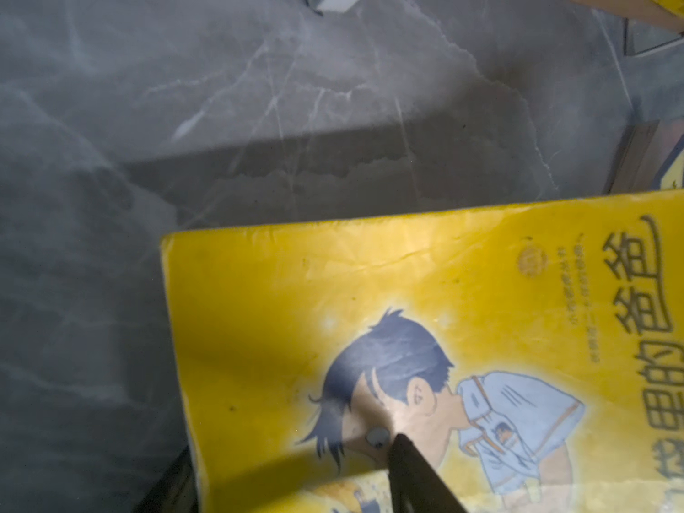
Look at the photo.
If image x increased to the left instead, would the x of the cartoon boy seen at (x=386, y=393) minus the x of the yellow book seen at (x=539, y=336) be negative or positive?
positive
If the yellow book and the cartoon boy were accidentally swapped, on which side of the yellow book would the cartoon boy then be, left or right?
right
